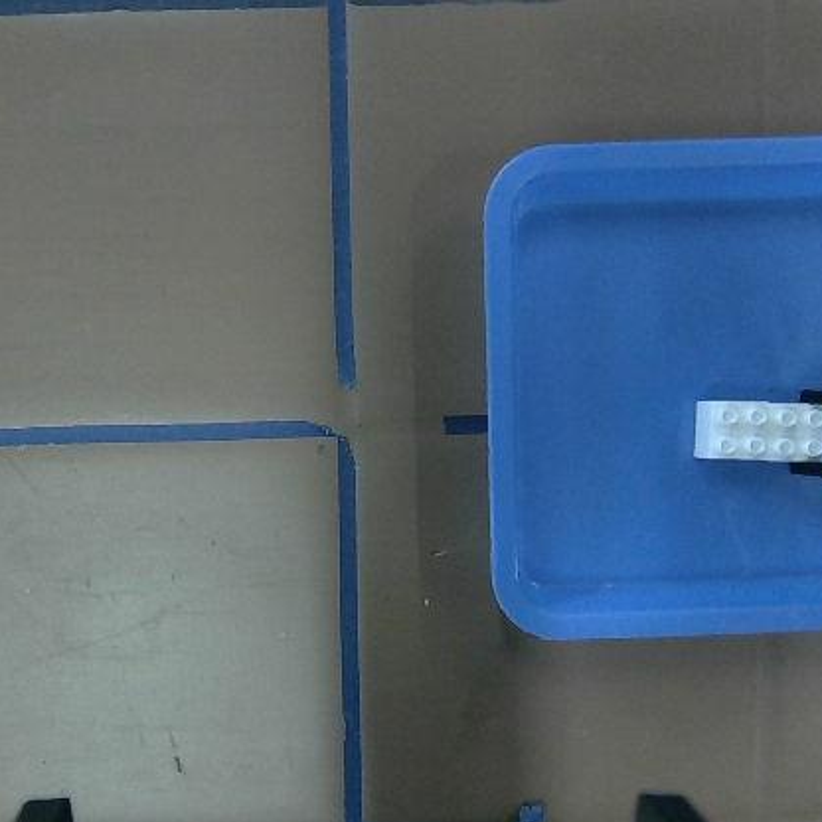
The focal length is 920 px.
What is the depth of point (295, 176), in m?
0.517
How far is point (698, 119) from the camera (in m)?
0.514
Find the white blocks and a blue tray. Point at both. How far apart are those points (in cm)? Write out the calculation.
White blocks: at (761, 429), depth ≈ 50.5 cm
Blue tray: at (520, 396), depth ≈ 52.4 cm
Difference in the image plane ≈ 13.0 cm
Depth difference = 52.4 - 50.5 = 1.9 cm
Distance = sqrt(difference in the image plane^2 + depth difference^2) = sqrt(13.0^2 + 1.9^2) = 13.1 cm
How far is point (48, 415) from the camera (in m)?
0.526
